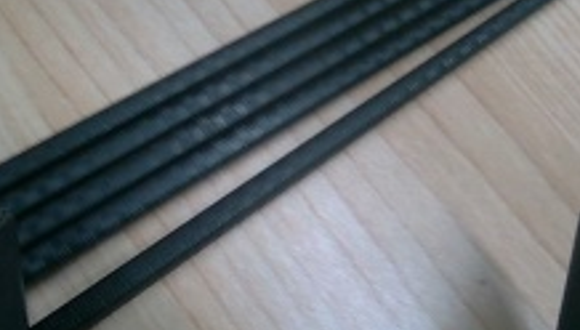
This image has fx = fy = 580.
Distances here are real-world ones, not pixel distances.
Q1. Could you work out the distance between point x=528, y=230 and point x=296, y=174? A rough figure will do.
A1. 0.05 m

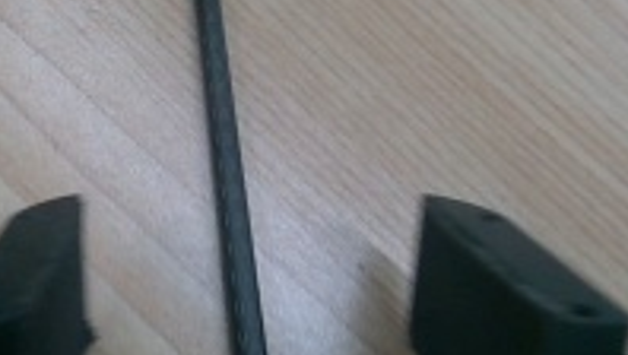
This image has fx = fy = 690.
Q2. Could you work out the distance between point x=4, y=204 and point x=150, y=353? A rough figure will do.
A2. 0.04 m

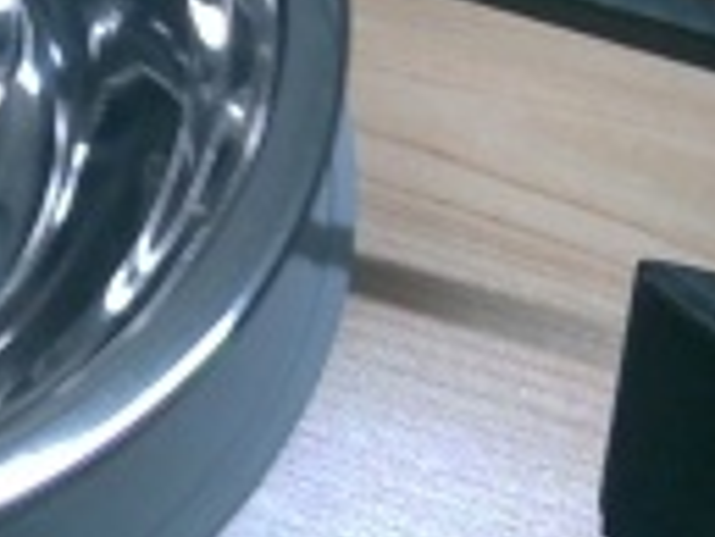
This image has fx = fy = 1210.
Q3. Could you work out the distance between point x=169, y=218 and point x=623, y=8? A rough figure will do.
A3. 0.05 m

